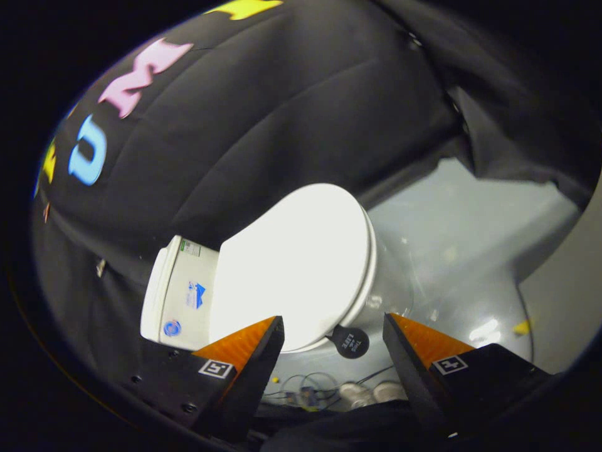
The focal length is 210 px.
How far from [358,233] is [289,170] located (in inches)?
19.36

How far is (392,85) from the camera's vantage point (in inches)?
18.03

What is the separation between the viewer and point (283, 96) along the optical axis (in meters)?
0.485

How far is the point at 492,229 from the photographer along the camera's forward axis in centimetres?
34.3

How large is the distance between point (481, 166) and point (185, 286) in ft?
3.169

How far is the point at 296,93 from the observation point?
48.3 centimetres

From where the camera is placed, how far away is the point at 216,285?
49.1cm

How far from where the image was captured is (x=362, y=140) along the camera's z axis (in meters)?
0.607

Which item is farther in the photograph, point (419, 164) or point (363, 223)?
point (419, 164)

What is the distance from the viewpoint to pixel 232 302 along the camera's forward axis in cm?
39.4

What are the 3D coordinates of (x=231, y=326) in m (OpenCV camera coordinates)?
(-0.152, 0.229, 0.359)

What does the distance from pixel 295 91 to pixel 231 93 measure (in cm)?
18.8

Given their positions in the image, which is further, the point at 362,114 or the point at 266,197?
the point at 266,197

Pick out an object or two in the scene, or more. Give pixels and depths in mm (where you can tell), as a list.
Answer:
- grey floor (466, 232): 397 mm
- toilet lid (297, 263)
- black cloth wall (278, 113): 524 mm

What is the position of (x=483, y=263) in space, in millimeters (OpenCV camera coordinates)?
(419, 97, 330)

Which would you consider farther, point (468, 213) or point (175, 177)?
point (175, 177)

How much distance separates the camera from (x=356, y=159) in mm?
658

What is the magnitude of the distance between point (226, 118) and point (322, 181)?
414 mm
